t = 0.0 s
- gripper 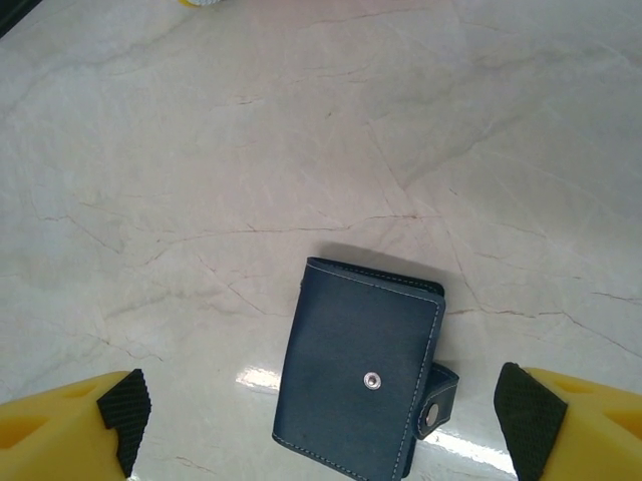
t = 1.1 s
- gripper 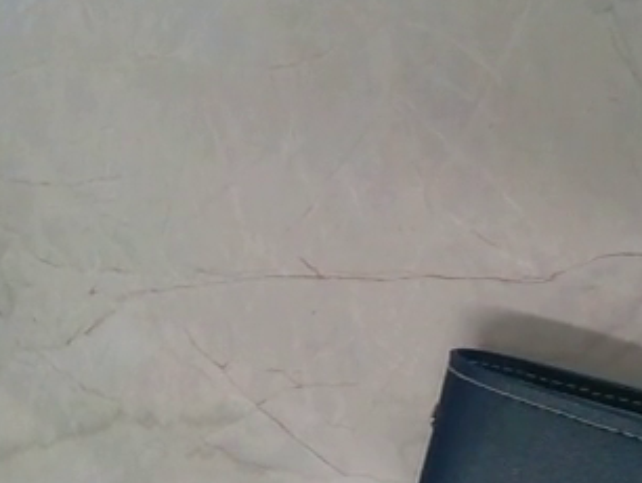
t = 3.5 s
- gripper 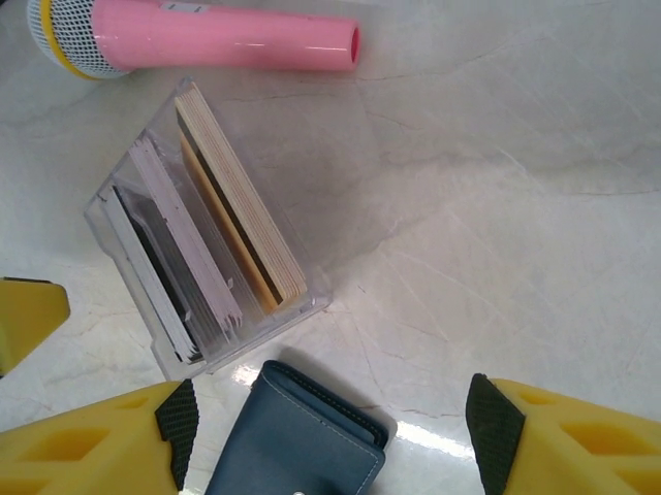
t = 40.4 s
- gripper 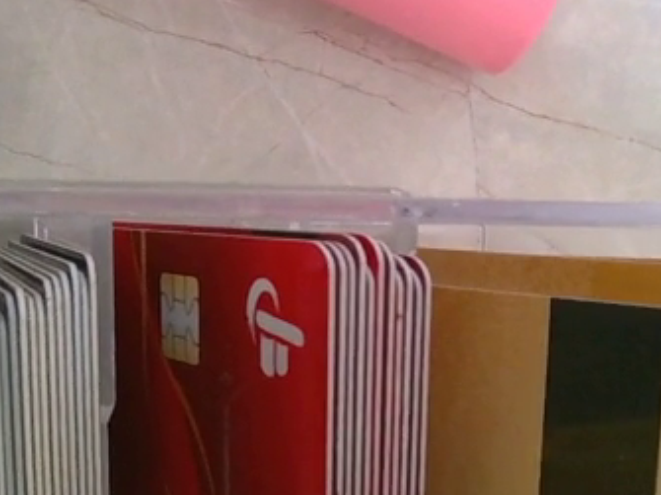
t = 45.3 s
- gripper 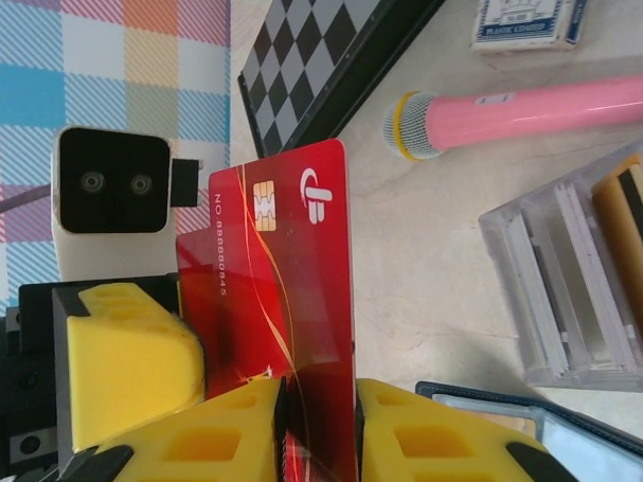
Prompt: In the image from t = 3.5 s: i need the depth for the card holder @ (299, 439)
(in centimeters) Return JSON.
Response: {"value_cm": 20.6}

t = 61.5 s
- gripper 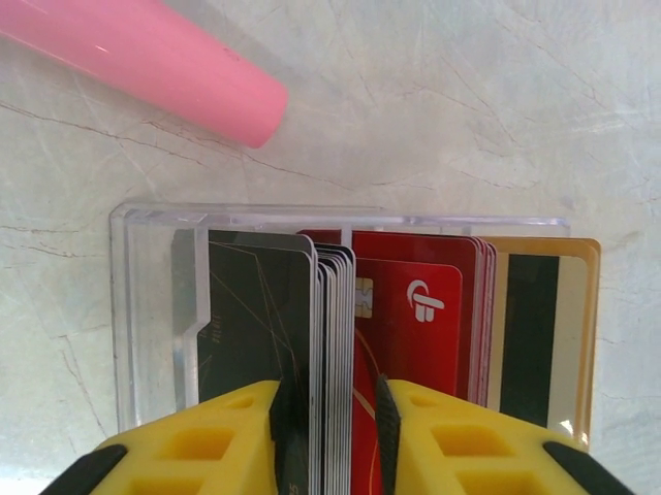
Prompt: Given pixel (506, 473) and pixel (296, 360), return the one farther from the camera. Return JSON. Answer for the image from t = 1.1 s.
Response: {"value": "pixel (296, 360)"}

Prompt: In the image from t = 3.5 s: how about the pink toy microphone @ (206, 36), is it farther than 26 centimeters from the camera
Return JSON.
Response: {"value": false}

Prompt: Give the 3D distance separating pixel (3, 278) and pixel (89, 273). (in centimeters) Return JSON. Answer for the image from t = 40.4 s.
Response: {"value_cm": 0.9}

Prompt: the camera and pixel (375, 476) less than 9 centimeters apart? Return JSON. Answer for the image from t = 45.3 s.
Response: {"value": true}

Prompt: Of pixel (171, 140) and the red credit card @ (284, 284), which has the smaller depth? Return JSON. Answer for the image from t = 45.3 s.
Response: {"value": "red credit card @ (284, 284)"}

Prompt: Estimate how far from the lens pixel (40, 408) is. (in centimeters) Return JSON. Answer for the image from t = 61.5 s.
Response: {"value_cm": 11.5}

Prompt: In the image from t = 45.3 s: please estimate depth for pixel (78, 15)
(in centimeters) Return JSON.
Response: {"value_cm": 63.8}

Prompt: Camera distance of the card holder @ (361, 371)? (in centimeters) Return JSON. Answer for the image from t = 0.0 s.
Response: {"value_cm": 20.3}

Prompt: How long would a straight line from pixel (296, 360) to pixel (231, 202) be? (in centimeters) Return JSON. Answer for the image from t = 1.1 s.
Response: {"value_cm": 4.5}

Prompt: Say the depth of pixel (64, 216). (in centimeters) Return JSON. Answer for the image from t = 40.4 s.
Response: {"value_cm": 13.4}

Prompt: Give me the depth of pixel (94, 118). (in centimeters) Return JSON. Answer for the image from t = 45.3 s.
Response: {"value_cm": 66.4}

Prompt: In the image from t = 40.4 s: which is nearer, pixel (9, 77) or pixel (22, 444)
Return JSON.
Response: {"value": "pixel (22, 444)"}

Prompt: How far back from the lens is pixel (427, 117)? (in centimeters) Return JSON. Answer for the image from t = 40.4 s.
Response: {"value_cm": 14.1}

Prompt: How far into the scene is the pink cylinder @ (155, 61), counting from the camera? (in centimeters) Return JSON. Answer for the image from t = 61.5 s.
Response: {"value_cm": 10.0}

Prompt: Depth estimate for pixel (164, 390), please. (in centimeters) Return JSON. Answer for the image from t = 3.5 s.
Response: {"value_cm": 8.3}

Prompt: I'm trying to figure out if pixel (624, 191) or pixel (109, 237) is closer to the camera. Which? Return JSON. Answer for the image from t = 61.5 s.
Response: {"value": "pixel (109, 237)"}

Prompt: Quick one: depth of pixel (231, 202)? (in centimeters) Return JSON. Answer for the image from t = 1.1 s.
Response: {"value_cm": 22.5}

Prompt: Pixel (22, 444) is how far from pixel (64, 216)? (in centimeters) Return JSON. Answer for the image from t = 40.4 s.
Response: {"value_cm": 6.1}

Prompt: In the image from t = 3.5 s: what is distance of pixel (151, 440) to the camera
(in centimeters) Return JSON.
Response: {"value_cm": 7.2}

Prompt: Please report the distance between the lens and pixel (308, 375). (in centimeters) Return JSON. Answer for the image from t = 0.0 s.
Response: {"value_cm": 21.4}

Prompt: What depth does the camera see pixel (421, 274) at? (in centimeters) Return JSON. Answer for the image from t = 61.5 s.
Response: {"value_cm": 10.3}

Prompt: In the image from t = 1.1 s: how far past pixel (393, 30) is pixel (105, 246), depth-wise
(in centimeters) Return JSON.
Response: {"value_cm": 4.5}

